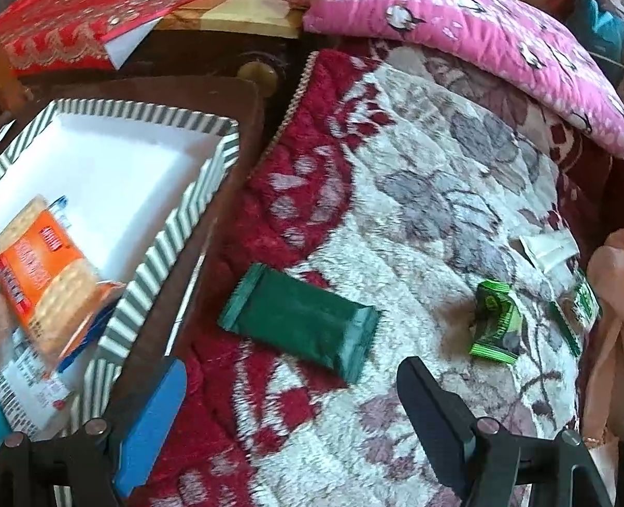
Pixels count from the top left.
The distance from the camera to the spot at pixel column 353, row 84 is 33.4 centimetres.
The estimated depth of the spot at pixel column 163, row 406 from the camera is 8.3 centimetres.
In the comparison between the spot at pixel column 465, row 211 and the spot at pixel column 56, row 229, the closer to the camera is the spot at pixel column 56, row 229.
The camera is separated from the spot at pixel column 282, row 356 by 19.4 centimetres.
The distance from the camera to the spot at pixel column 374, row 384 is 18.8 centimetres.
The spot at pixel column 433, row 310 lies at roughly 21.8 centimetres from the camera.
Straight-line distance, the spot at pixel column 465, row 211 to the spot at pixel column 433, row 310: 11.4 centimetres.
